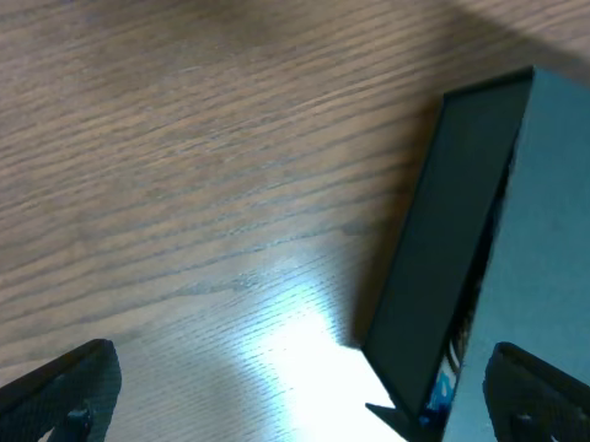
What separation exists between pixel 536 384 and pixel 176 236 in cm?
21.0

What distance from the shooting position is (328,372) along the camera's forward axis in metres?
0.277

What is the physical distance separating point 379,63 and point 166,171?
0.480ft

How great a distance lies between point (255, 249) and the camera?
0.255 metres

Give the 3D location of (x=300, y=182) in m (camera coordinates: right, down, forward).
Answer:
(0.003, -0.024, 0.252)

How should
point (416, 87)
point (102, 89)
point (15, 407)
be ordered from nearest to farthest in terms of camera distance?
point (15, 407), point (102, 89), point (416, 87)

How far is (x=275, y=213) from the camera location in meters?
0.253

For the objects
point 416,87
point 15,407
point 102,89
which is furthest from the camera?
point 416,87

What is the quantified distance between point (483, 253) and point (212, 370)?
184 millimetres

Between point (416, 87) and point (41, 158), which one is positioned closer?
point (41, 158)

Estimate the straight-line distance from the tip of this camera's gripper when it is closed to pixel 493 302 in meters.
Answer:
0.123

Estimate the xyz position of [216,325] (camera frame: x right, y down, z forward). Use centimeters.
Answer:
(-5.1, 6.8, 25.9)

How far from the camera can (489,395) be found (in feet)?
0.303

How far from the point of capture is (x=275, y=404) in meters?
0.275

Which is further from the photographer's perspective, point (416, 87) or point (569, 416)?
point (416, 87)

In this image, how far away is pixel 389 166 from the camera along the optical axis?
0.259m

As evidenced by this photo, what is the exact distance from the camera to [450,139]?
23.4 cm

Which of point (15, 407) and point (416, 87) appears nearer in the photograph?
point (15, 407)

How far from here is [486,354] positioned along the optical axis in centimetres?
17.9

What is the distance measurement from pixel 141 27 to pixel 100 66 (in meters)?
0.032

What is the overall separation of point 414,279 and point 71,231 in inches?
8.06

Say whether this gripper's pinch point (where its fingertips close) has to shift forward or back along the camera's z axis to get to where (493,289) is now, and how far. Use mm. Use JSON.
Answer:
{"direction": "forward", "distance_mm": 83}

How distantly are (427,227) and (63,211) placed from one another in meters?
0.214

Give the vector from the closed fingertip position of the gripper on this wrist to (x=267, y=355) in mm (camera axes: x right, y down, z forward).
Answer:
(-19, 57, 173)

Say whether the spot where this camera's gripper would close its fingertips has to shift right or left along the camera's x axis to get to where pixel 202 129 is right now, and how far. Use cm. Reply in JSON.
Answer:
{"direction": "left", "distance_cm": 5.5}

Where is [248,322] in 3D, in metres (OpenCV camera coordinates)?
(-0.030, 0.066, 0.262)

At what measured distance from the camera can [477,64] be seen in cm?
25.6
